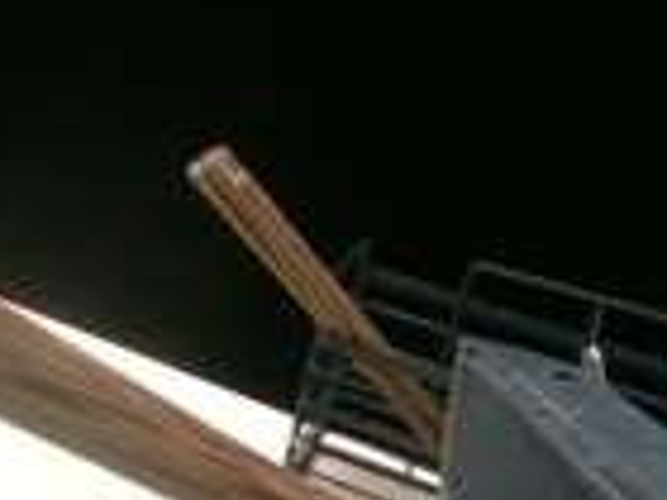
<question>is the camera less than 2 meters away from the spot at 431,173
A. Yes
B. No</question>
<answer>A</answer>
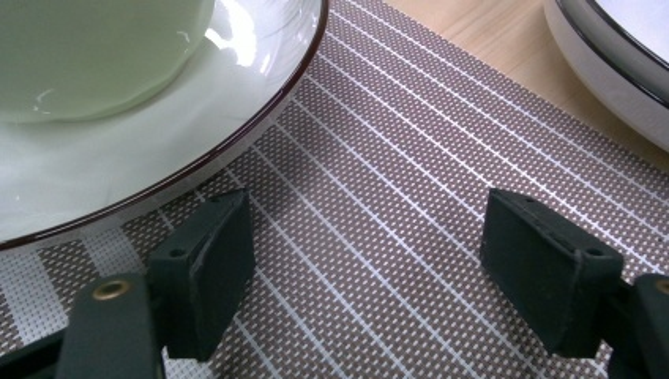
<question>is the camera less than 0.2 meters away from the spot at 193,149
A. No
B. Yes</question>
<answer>B</answer>
